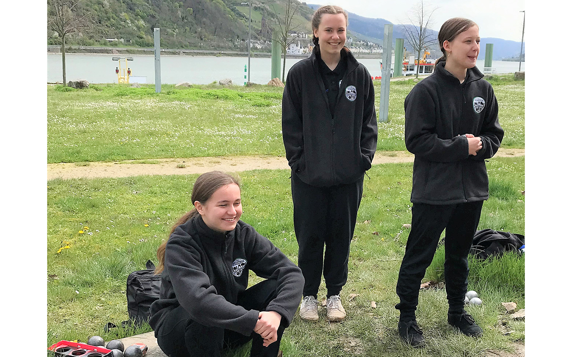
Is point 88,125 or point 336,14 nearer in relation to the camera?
point 336,14

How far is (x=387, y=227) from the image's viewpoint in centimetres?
582

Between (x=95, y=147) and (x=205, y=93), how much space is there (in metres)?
12.5

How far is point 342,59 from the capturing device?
336 cm

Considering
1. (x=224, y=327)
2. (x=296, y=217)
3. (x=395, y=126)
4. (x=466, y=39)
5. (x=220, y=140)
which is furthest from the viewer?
(x=395, y=126)

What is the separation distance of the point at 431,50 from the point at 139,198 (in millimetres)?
44657

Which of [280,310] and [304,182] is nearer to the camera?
[280,310]

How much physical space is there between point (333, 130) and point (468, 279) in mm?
1735

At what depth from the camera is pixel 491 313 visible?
11.4 feet

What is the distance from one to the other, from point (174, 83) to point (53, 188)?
28.9 metres

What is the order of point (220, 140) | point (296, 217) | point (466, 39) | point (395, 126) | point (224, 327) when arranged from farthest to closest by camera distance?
point (395, 126) > point (220, 140) > point (296, 217) > point (466, 39) > point (224, 327)

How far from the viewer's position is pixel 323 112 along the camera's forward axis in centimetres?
327

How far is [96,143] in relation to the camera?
37.5 ft

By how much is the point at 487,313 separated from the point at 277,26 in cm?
4367

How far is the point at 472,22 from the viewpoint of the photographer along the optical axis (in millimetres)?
2938

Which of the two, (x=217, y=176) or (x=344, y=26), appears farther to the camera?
(x=344, y=26)

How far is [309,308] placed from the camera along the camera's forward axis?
351cm

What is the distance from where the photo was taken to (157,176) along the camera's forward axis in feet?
28.3

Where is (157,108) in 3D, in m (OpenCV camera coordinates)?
(-4.58, -2.50, 18.61)

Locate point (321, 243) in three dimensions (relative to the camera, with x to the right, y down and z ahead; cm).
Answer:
(23, 43, 347)

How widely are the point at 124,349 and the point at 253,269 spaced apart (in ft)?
2.75

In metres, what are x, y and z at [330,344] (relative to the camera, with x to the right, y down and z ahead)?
(0.27, 1.01, 3.19)

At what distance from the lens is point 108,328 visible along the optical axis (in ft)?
10.8
